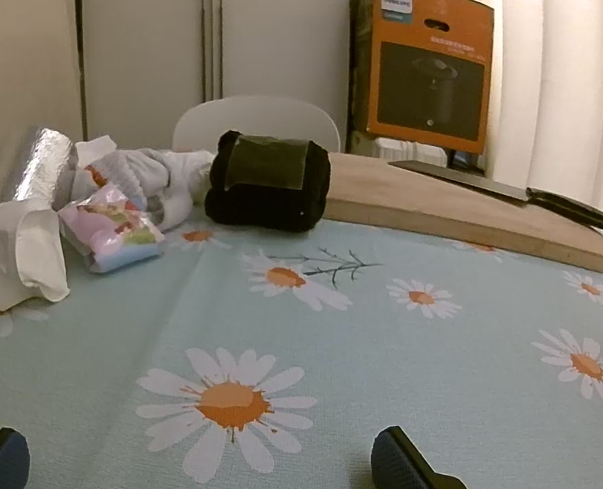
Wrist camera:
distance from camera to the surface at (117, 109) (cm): 145
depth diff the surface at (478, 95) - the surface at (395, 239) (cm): 98
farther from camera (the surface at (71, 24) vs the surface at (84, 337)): surface at (71, 24)
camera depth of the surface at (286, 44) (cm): 144
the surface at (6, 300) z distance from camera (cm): 16
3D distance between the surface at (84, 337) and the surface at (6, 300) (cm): 5
